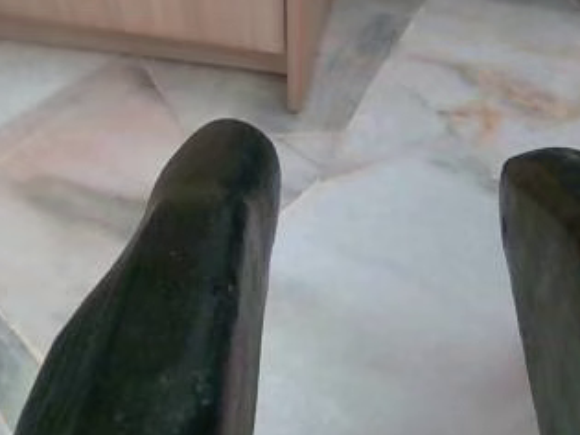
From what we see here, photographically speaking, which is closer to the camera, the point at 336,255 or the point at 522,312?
the point at 522,312

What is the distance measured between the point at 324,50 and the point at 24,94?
36.1 cm

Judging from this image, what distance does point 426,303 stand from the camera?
0.725 metres

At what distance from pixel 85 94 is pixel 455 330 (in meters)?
0.496

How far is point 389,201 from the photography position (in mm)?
796

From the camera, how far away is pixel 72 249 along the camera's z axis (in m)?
0.762

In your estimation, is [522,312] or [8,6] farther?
[8,6]

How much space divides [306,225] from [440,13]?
1.270 ft

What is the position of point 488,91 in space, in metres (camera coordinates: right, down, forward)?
(0.240, -0.152, 0.890)

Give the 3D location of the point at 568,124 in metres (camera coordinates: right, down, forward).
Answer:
(0.325, -0.108, 0.859)

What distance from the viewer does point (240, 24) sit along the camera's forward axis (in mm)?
777

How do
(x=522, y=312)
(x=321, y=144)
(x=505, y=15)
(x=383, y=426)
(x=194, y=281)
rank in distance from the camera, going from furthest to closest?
(x=505, y=15), (x=321, y=144), (x=383, y=426), (x=522, y=312), (x=194, y=281)

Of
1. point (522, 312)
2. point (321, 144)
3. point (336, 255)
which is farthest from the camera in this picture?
point (321, 144)

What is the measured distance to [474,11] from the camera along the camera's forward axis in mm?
979

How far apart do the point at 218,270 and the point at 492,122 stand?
83.7 cm

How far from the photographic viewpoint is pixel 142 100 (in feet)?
2.886

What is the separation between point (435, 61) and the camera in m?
0.922

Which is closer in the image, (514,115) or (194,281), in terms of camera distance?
(194,281)

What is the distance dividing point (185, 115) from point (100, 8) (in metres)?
0.151

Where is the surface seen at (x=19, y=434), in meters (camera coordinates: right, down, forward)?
(-0.022, 0.017, 0.064)

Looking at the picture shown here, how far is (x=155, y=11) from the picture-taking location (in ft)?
2.579

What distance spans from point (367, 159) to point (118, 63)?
0.328 m

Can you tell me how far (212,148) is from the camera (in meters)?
0.093
